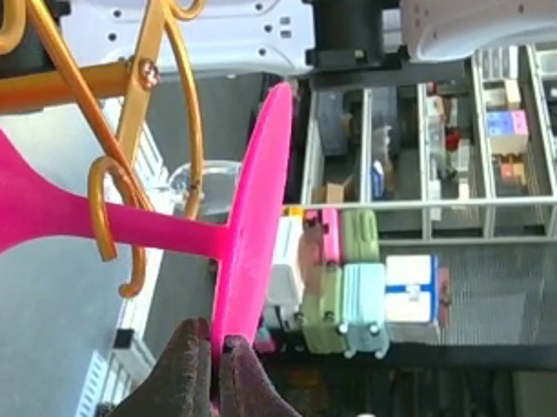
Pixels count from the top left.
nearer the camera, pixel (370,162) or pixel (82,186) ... pixel (82,186)
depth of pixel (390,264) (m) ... 3.9
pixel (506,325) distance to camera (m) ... 4.2
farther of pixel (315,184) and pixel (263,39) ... pixel (315,184)
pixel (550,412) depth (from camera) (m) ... 4.1
